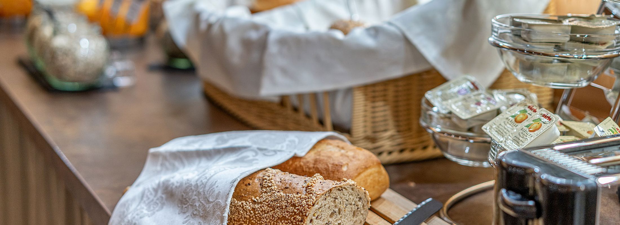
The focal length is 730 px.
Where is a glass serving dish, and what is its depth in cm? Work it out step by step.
Position in the image: (456, 136)
Edges: (421, 107), (490, 165)
Apparent span = sqrt((490 - 421)^2 + (165 - 107)^2) = 90 px
Real span: about 10.5 cm
Depth = focal length * real span / apparent span = 730 * 10.5 / 90 = 85.2 cm
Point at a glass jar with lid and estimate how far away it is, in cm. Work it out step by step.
Position in the image: (73, 54)
Edges: (72, 13), (75, 90)
Apparent span = sqrt((75 - 72)^2 + (90 - 13)^2) = 77 px
Real span: about 14.4 cm
Depth = focal length * real span / apparent span = 730 * 14.4 / 77 = 136.5 cm
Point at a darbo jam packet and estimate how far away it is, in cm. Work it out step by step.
Position in the image: (509, 120)
Edges: (488, 135), (534, 104)
Apparent span = sqrt((534 - 488)^2 + (135 - 104)^2) = 55 px
Real span: about 5.8 cm
Depth = focal length * real span / apparent span = 730 * 5.8 / 55 = 77.0 cm
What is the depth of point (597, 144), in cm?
63.2
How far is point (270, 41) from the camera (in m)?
1.025
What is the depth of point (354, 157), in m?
0.855
